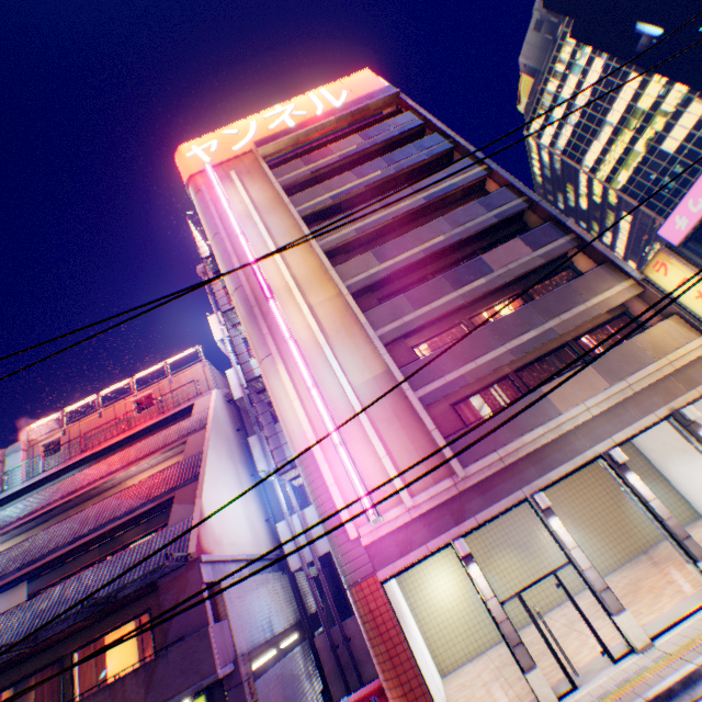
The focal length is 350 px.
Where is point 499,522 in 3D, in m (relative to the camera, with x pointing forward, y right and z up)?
(17.30, 7.32, -8.46)

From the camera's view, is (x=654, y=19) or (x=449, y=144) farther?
(x=654, y=19)

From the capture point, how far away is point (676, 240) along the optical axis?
21312 mm

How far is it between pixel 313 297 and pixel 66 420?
740 inches

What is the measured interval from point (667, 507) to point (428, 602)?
1215 cm

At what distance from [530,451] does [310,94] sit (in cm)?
2725

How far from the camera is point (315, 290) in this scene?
1658 cm

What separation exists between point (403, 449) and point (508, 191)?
1402 cm

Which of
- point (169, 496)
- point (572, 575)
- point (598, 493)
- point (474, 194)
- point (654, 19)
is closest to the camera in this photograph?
point (169, 496)

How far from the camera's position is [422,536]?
11000mm

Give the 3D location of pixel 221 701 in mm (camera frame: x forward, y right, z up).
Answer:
(9914, -3671, -9899)

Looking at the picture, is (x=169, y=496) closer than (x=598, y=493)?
Yes

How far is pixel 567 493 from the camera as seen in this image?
17.5 metres

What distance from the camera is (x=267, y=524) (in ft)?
58.9

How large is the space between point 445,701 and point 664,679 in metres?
7.65

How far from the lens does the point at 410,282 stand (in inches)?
690

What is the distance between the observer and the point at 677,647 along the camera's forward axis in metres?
8.43

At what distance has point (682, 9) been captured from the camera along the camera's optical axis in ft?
121

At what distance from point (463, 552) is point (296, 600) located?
9988mm

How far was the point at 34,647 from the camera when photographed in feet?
35.3

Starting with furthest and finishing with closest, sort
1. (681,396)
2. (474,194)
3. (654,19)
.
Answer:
(654,19) > (474,194) > (681,396)

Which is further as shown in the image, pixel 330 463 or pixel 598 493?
pixel 598 493

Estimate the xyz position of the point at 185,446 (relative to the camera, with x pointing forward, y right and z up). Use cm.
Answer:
(1816, -854, -496)
